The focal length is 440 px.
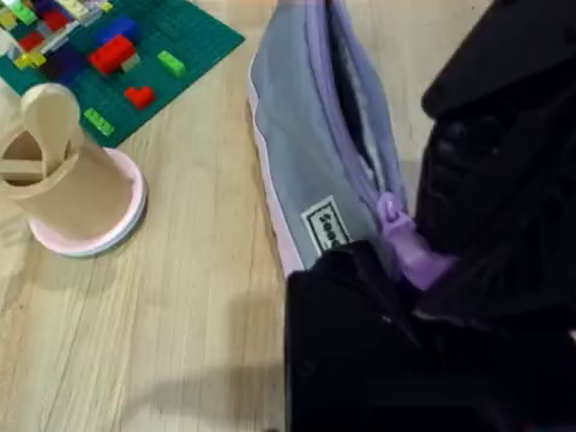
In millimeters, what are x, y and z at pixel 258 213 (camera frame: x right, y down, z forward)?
(-20, -2, 290)

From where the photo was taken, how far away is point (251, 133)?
319mm

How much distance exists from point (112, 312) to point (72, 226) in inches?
2.31

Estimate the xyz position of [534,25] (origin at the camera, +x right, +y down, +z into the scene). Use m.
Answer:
(0.072, -0.055, 0.129)

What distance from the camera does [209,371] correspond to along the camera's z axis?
0.25 metres

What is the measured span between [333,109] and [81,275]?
205 millimetres

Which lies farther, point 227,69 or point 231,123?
point 227,69

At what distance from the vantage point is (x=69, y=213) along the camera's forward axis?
0.25 m

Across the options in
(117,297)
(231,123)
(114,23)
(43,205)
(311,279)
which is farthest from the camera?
(114,23)

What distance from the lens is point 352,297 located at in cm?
12.4

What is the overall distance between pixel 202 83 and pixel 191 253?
0.474 feet

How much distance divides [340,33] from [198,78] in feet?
0.62

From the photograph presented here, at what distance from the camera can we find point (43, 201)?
9.26 inches

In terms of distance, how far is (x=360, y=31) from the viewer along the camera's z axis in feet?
1.16

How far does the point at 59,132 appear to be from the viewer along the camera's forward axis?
21.4 centimetres

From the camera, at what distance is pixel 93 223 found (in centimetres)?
26.6

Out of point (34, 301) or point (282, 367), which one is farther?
point (34, 301)

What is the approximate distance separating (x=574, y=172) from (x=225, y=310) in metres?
0.20

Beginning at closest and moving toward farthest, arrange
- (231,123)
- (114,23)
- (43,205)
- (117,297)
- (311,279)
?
(311,279)
(43,205)
(117,297)
(231,123)
(114,23)

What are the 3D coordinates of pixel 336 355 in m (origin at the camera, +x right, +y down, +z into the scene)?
(0.012, 0.034, 0.107)

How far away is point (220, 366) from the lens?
9.81 inches

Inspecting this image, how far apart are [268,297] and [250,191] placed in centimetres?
7.6
